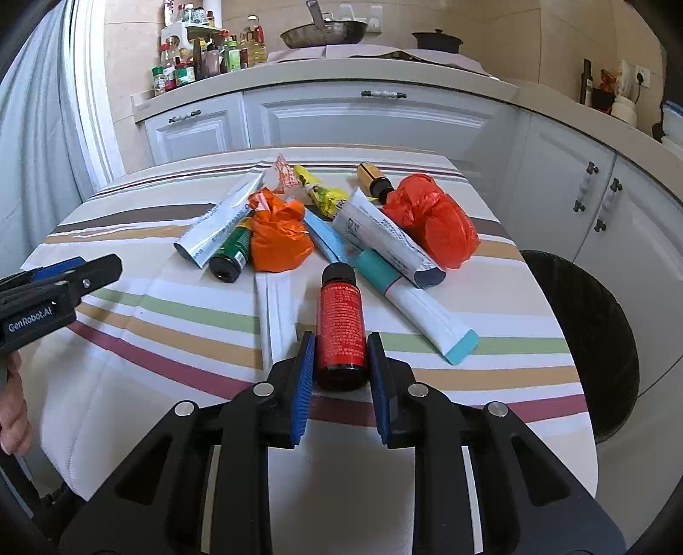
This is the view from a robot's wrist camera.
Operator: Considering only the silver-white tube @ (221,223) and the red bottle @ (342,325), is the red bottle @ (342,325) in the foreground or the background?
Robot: The foreground.
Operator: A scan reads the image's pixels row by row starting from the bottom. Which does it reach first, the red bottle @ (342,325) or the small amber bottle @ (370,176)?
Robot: The red bottle.
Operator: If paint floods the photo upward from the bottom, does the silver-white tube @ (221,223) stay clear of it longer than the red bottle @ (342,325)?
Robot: Yes.
